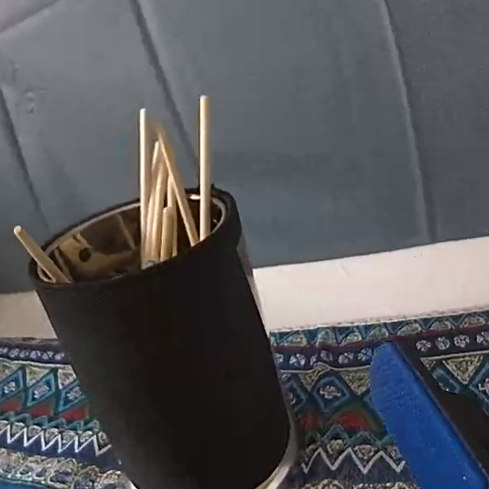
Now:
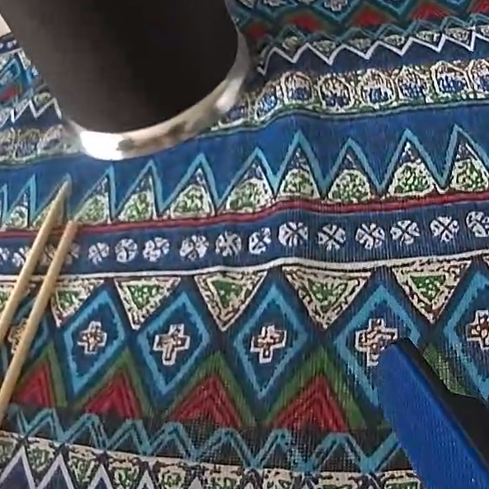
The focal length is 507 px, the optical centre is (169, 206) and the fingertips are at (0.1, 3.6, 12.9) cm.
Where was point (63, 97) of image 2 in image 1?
[126, 468]
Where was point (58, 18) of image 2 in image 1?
[135, 415]
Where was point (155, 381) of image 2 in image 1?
out of view
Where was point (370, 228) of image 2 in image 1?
out of view
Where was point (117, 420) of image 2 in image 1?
out of view
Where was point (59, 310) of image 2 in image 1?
out of view
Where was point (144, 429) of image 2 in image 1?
out of view
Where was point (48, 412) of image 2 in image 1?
out of view
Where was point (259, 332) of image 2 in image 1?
out of view
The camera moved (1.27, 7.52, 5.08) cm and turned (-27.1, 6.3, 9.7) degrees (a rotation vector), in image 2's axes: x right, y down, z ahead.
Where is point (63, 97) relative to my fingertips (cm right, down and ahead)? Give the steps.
Match in image 1: (126, 468)
Lens distortion: too large to triangulate
Depth by eye ≈ 25.1 cm
Right of the camera ≈ -5.4 cm
Down from the camera ≈ -5.6 cm
Offset = (right, down, depth) − fingertips = (-5.4, -5.6, 25.1) − (0.1, 3.6, 12.9) = (-5.5, -9.2, 12.2) cm
Between the fingers? no
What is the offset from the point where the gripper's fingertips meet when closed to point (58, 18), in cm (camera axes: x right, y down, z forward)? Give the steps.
Match in image 1: (135, 415)
Lens distortion: too large to triangulate
Depth by eye ≈ 20.5 cm
Right of the camera ≈ -4.8 cm
Down from the camera ≈ -8.1 cm
Offset = (right, down, depth) − fingertips = (-4.8, -8.1, 20.5) − (0.1, 3.6, 12.9) = (-4.9, -11.7, 7.6) cm
Between the fingers? no
